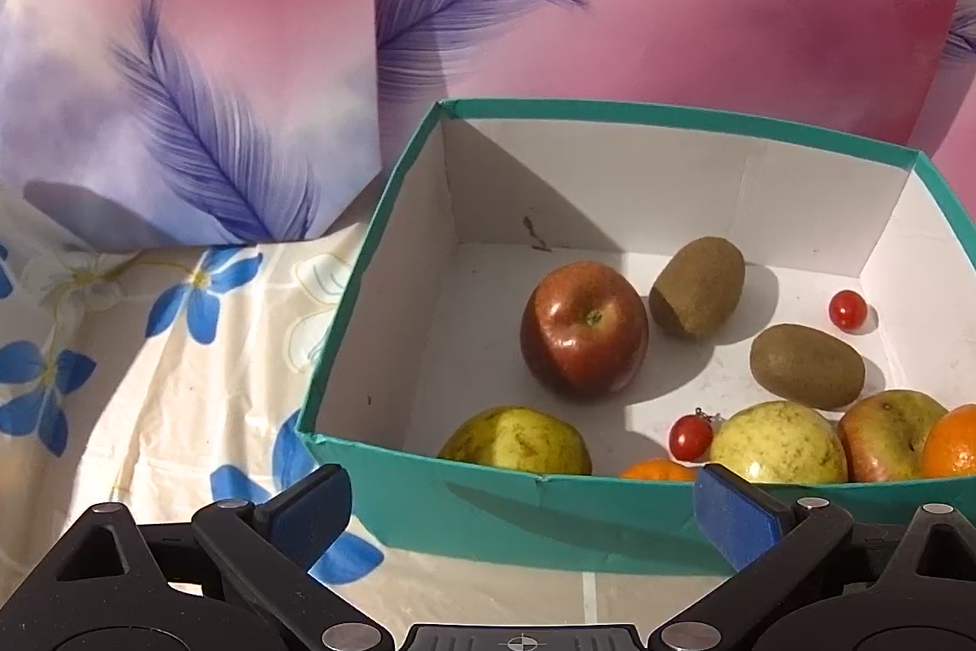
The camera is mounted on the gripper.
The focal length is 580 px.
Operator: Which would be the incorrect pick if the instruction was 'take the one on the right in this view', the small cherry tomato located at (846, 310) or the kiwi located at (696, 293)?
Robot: The kiwi
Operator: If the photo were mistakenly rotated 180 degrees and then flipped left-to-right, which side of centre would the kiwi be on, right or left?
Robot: Right
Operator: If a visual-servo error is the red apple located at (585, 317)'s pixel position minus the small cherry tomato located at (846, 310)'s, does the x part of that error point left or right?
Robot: Left
